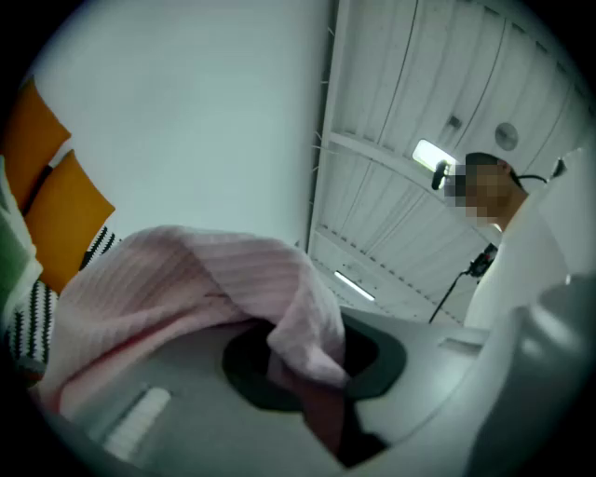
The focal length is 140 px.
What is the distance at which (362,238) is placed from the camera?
2559 millimetres

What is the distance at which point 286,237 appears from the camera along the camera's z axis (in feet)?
8.727

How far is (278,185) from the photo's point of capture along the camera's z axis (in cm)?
164.3

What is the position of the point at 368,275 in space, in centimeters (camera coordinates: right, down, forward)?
(165.7, 93.6, 325.3)

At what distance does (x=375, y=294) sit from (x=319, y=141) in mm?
4036

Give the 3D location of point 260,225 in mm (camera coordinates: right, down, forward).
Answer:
(-544, -156, 1798)

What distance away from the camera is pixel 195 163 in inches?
29.89

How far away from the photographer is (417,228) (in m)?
1.643

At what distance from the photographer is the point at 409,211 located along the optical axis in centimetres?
159.3

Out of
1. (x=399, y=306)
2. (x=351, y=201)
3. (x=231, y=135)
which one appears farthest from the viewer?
(x=399, y=306)

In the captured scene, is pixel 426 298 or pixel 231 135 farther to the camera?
pixel 426 298

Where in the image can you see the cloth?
[187,280]

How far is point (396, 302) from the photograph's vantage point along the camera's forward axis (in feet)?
10.424

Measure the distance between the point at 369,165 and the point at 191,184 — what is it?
1878 millimetres

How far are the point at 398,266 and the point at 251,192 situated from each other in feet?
9.115

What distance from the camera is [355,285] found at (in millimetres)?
3389

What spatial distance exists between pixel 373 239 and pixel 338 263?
1.644m

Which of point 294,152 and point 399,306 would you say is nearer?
point 294,152
